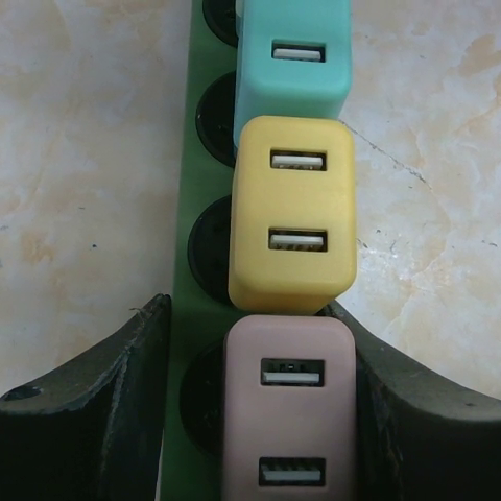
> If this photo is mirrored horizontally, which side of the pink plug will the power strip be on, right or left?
Right.
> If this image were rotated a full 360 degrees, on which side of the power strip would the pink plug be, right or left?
Right.
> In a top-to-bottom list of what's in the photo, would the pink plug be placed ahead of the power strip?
No.
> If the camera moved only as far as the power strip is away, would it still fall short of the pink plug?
No.
